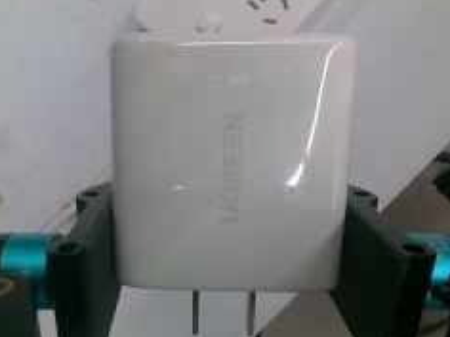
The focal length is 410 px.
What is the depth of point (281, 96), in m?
0.088
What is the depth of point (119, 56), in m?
0.088
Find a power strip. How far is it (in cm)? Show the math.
Pixel: (233, 6)
Edge pixels: (138, 7), (315, 7)
Span in the image = 315 - 138 = 177 px
Physical span ≈ 10.8 cm
Depth = focal length * physical span / span in the image = 410 * 10.8 / 177 = 25.0 cm
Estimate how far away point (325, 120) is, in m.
0.089
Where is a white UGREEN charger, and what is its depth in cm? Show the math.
Pixel: (231, 105)
Edge pixels: (234, 39), (234, 290)
Span in the image = 290 - 39 = 251 px
Physical span ≈ 5.6 cm
Depth = focal length * physical span / span in the image = 410 * 5.6 / 251 = 9.1 cm
